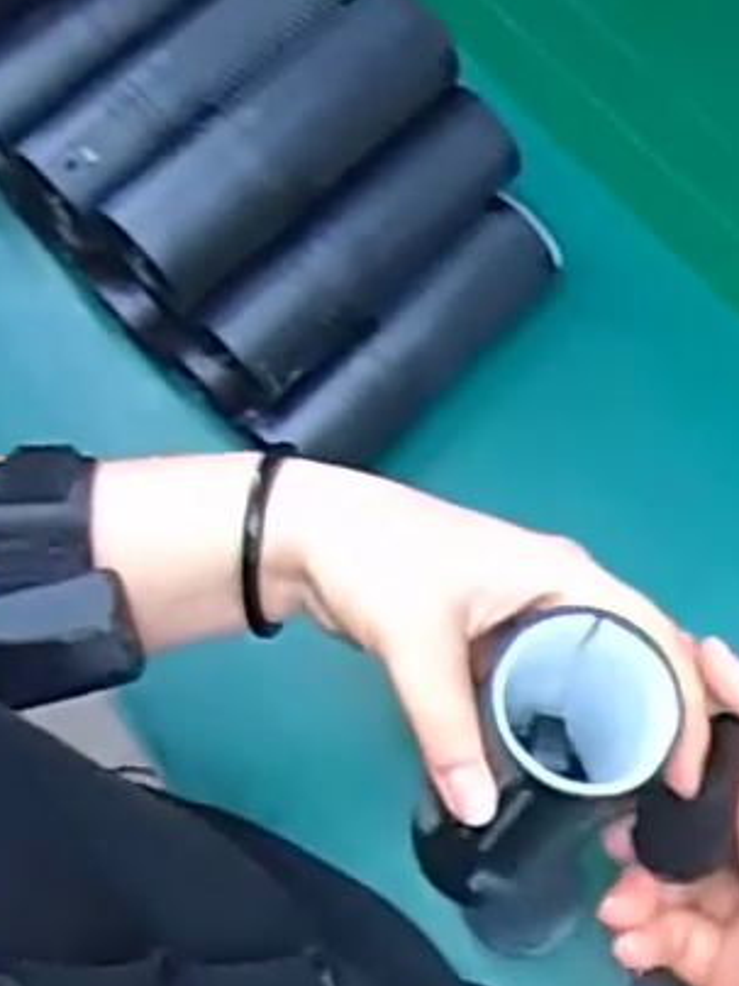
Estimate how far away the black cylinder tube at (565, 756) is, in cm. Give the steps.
Edges: (413, 842), (670, 661)
Actual size ≈ 10.0 cm
Apparent size = √((670 - 413)² + (842 - 661)²) = 314 px
Focal length ≈ 1430 px
Depth = focal length × actual size / apparent size = 1430 × 10.0 / 314 = 45.5 cm
